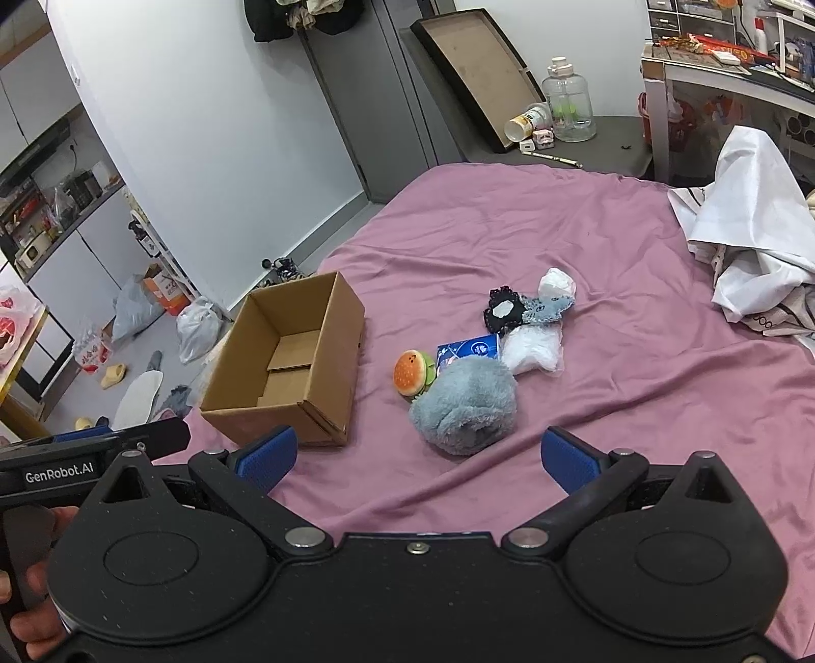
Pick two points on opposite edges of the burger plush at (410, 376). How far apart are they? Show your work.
Real size ~ 5.2 cm
Endpoints: (398, 392), (427, 355)
Size in the image = sqrt((427 - 398)**2 + (392 - 355)**2) = 47 px
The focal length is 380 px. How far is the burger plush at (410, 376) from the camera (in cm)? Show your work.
Distance from the camera = focal length * real size / size in the image = 380 * 5.2 / 47 = 42.0 cm
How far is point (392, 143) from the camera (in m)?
1.519
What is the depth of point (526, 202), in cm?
61.4
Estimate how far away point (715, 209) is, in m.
0.360
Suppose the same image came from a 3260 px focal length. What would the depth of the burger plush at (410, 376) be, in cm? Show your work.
Distance from the camera = focal length * real size / size in the image = 3260 * 5.2 / 47 = 360.7 cm
